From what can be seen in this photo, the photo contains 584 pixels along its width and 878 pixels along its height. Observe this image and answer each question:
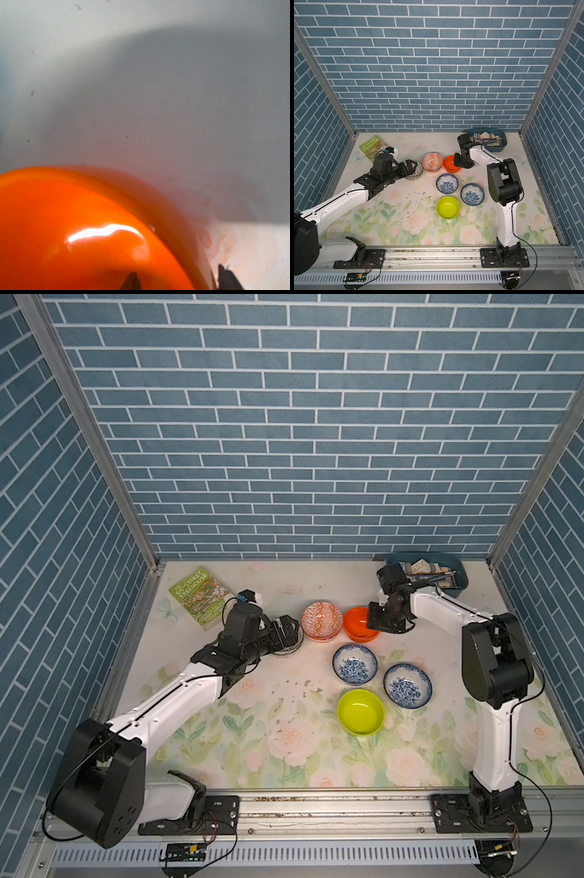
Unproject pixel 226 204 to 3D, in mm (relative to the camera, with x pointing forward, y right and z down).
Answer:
(111, 42, 29)

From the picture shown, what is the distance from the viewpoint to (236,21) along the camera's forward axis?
10.0 cm

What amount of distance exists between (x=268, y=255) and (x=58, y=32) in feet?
0.516

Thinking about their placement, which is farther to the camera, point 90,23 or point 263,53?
point 90,23

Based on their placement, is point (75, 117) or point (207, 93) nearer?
point (207, 93)

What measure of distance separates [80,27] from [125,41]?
2.7 centimetres

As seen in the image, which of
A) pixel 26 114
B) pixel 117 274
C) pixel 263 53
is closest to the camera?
pixel 263 53

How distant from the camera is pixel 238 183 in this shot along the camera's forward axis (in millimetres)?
108

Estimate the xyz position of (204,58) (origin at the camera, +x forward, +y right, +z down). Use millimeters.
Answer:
(106, 29, -39)

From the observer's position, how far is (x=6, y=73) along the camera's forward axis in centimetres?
14.9

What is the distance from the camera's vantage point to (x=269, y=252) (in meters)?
0.106

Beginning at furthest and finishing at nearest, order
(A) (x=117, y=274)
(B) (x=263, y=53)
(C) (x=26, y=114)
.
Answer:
1. (C) (x=26, y=114)
2. (A) (x=117, y=274)
3. (B) (x=263, y=53)

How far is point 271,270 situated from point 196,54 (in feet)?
0.356

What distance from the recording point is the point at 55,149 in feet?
0.466

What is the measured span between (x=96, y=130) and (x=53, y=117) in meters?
0.029

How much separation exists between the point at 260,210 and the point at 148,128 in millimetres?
69

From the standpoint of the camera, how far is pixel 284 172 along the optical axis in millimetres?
99

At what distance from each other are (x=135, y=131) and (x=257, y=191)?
69mm

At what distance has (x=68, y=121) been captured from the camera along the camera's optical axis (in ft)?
0.449

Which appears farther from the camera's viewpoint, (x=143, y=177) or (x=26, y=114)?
(x=26, y=114)

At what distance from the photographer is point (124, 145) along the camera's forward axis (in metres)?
0.127

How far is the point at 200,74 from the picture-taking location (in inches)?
4.25

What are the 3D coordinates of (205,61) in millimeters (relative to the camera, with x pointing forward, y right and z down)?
(107, 30, -37)
